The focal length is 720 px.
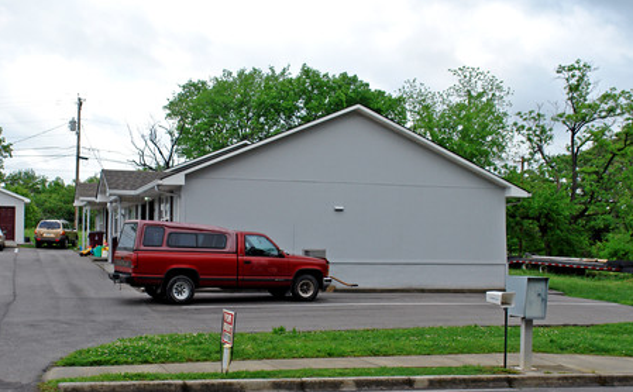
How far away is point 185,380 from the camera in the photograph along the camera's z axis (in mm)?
8934

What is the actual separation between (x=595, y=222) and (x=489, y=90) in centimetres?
1185

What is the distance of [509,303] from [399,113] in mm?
45655

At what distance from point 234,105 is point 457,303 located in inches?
1581

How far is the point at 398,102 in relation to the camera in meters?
54.9

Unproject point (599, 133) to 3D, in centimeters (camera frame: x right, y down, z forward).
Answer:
(1807, -399, 4746)

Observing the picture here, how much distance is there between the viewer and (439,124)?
51.7m

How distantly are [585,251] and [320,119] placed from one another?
32.8m

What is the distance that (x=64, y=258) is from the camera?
34.0 meters

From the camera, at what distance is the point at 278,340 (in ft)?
39.6

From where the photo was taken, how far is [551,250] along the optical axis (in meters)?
44.8

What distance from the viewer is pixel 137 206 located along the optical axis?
3486 cm

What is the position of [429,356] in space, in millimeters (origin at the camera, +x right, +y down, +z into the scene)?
(1768, 2518, 11428)

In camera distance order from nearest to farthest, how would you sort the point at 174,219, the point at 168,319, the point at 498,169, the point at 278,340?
the point at 278,340 → the point at 168,319 → the point at 174,219 → the point at 498,169

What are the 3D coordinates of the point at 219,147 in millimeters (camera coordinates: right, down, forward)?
(-7794, -3891, 57576)

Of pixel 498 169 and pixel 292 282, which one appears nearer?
pixel 292 282

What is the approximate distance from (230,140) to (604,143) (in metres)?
27.2

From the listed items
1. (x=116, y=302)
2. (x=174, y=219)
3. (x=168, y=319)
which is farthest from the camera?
(x=174, y=219)

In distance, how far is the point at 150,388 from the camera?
869 cm

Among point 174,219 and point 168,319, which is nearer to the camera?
point 168,319

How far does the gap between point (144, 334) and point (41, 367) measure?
3079 mm

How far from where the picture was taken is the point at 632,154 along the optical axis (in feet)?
152

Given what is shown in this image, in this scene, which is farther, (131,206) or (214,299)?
(131,206)
